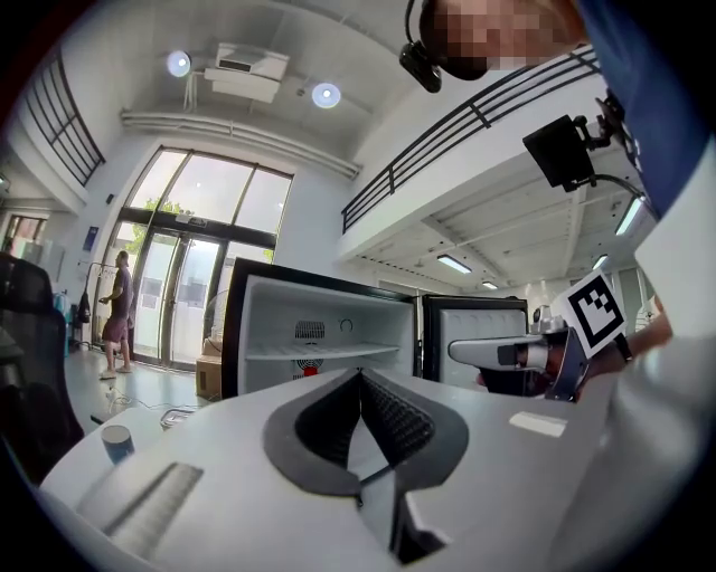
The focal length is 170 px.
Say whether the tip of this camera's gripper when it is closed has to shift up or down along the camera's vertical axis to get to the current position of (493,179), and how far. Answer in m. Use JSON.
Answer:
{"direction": "up", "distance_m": 1.006}

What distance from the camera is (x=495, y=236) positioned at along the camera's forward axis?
7.938 feet

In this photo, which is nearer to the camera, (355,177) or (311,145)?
(311,145)

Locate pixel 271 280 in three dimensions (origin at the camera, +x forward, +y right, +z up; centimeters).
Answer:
(22.6, -12.4, 0.6)

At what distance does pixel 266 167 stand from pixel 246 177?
0.562 meters

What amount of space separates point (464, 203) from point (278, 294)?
2.443 m

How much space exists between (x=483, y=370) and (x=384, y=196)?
9.217ft

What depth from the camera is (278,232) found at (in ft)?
9.802

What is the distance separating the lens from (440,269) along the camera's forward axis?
3909 mm

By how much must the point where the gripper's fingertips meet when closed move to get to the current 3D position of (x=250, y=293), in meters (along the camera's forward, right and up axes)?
(0.098, -0.155, 0.042)

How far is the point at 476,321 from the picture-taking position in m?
0.402

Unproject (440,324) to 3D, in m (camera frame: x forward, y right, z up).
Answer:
(0.381, 0.199, -0.097)

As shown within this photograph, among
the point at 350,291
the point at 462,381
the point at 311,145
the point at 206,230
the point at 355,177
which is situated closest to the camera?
the point at 350,291

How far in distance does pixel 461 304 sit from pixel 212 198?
13.708 feet

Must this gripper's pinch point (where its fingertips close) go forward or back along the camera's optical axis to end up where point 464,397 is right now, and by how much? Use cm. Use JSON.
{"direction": "back", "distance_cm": 5.1}

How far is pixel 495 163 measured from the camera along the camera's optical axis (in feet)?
3.315

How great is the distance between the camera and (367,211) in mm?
2817

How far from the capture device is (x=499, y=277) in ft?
12.565

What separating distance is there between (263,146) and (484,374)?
4666 millimetres

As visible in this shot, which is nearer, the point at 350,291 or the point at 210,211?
the point at 350,291

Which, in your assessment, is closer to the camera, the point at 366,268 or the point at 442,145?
the point at 442,145

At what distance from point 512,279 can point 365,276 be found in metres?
4.589

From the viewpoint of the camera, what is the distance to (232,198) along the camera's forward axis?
272.0 centimetres

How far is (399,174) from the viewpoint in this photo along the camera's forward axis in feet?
7.223

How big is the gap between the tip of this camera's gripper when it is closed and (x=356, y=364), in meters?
0.461

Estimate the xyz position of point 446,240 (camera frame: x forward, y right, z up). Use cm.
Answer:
(245.2, 140.7, 70.2)

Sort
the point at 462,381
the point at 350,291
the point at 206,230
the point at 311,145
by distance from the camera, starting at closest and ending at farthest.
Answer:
the point at 350,291 → the point at 462,381 → the point at 206,230 → the point at 311,145
